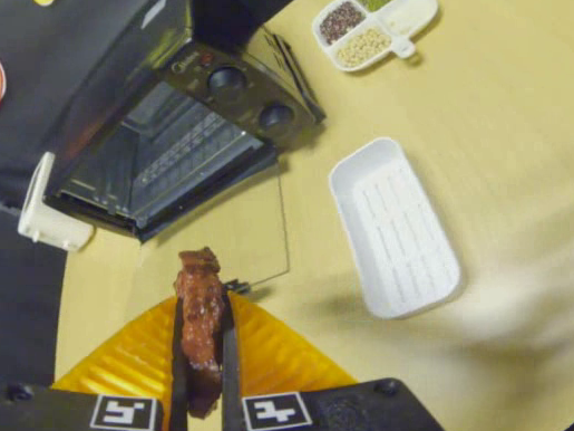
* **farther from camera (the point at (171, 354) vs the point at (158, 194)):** The point at (158, 194).
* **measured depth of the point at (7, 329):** 683 mm.
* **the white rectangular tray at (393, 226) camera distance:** 306 mm.
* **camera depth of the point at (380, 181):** 327 mm.
